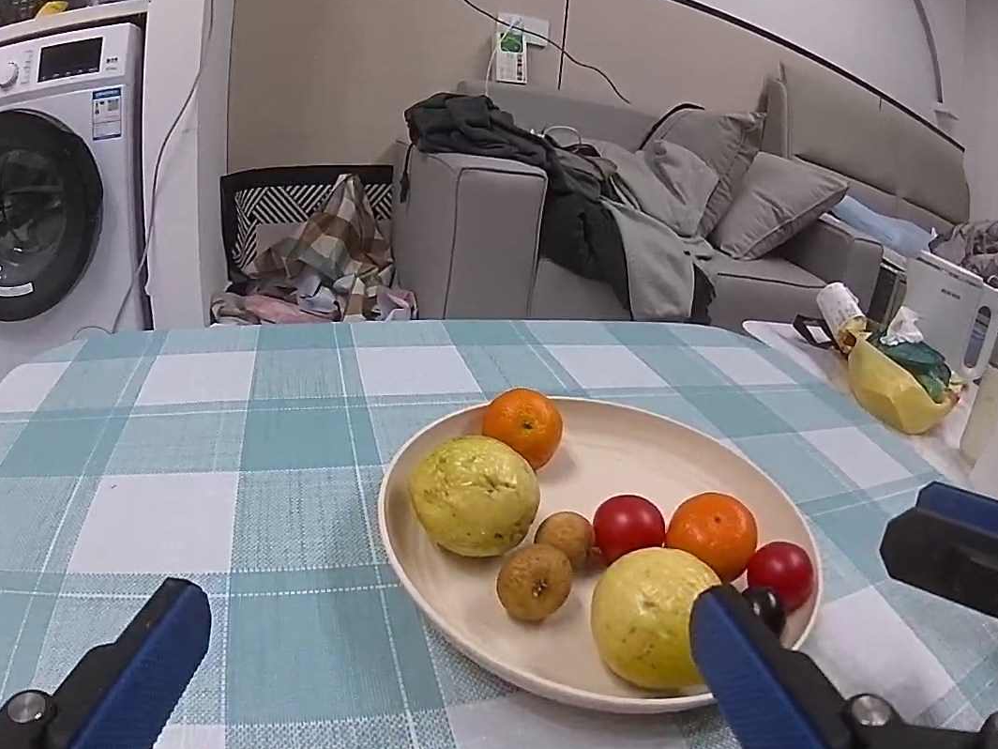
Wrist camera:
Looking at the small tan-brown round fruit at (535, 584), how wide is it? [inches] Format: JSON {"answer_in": 1.2}
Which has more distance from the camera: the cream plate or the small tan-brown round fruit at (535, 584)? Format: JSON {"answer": "cream plate"}
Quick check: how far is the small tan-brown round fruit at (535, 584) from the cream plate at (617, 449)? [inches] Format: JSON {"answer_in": 5.4}
